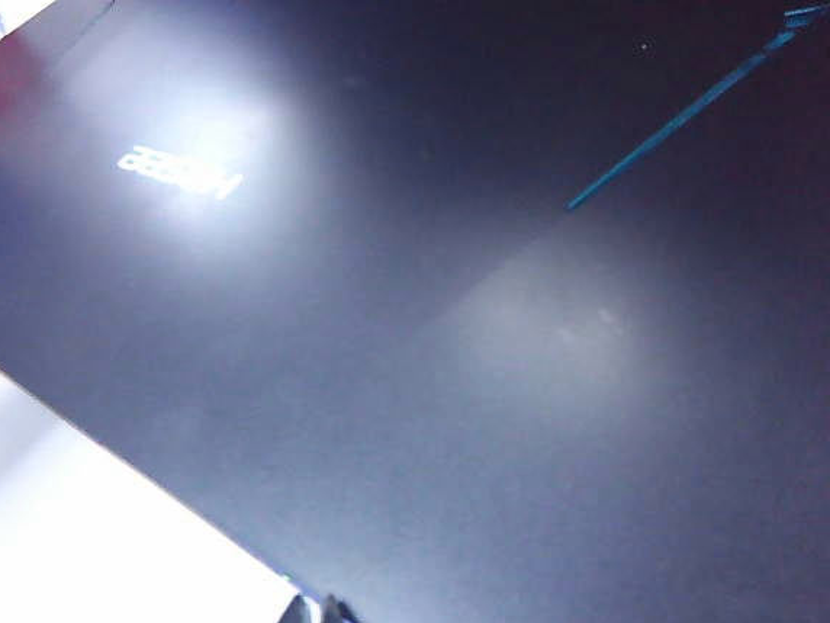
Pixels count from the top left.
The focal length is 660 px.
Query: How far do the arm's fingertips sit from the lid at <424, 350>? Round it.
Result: About 2 inches
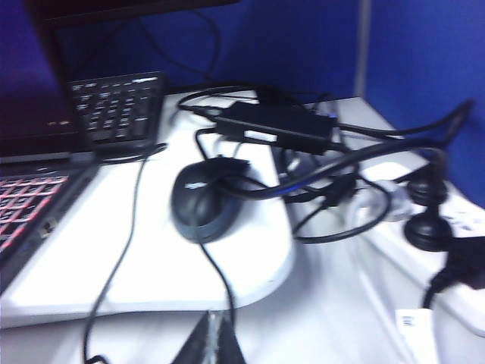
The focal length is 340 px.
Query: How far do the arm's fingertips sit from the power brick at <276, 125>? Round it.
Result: About 12 inches
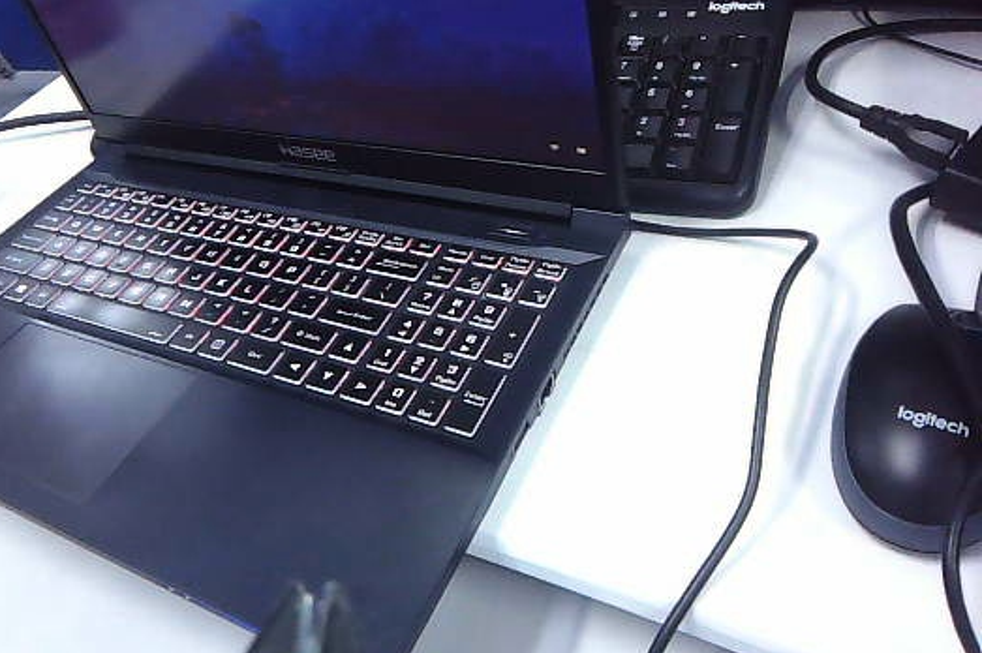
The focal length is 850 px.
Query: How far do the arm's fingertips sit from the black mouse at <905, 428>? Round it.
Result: About 10 inches
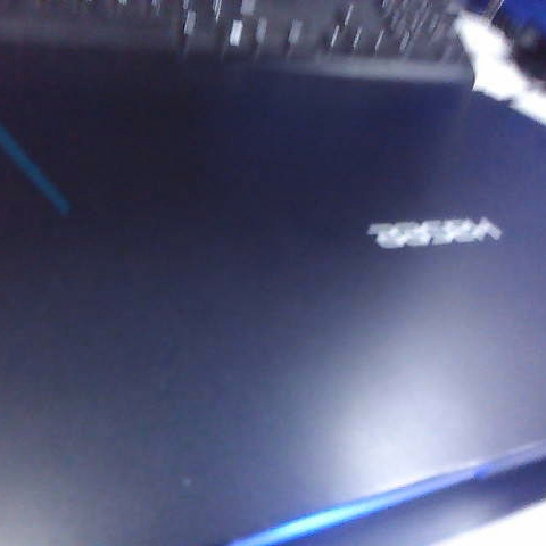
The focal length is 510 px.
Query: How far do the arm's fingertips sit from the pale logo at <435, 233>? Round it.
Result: About 8 inches
